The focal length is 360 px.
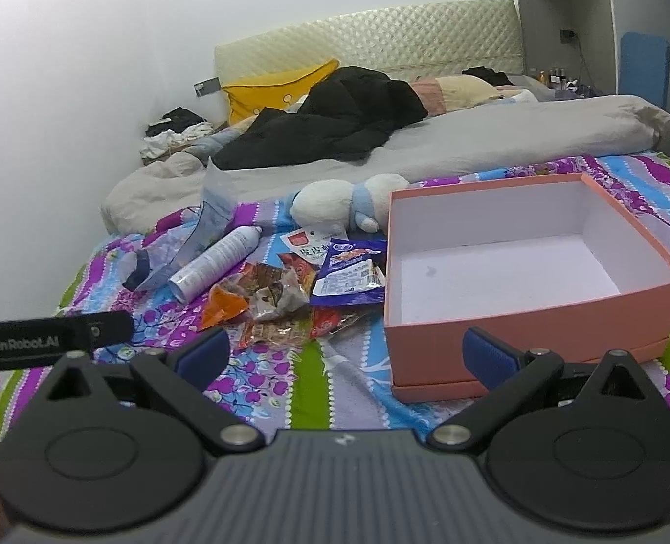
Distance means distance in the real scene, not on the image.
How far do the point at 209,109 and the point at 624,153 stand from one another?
7.211 ft

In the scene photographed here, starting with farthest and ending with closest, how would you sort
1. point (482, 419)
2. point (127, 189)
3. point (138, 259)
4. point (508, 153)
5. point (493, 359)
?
1. point (127, 189)
2. point (508, 153)
3. point (138, 259)
4. point (493, 359)
5. point (482, 419)

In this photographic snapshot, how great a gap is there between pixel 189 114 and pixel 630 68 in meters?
2.577

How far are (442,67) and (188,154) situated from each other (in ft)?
4.766

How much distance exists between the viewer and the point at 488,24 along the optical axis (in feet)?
5.146

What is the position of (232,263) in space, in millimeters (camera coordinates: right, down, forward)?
(-197, -15, 679)

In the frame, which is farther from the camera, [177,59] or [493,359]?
[177,59]

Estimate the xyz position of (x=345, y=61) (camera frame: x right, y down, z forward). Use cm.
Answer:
(4.9, -116.7, 177.9)

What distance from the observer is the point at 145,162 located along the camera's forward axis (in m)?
1.796

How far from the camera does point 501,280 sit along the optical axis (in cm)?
50.2

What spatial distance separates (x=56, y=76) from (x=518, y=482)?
1.823 meters

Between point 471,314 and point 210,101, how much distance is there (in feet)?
7.057

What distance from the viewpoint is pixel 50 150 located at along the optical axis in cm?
108.6

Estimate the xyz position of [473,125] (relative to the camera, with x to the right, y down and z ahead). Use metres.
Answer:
(0.384, -0.401, 0.897)

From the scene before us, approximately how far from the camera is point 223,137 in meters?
1.217

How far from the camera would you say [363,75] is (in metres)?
1.022

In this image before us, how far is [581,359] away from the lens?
30.6 centimetres

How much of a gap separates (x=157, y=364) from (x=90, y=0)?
7.066ft

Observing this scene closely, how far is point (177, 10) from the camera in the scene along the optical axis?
1.665 metres

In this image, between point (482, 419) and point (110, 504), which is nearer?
point (110, 504)

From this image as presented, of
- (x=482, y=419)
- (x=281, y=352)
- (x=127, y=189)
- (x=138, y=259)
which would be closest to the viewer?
(x=482, y=419)

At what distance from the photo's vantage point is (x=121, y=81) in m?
1.552

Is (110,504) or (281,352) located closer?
(110,504)
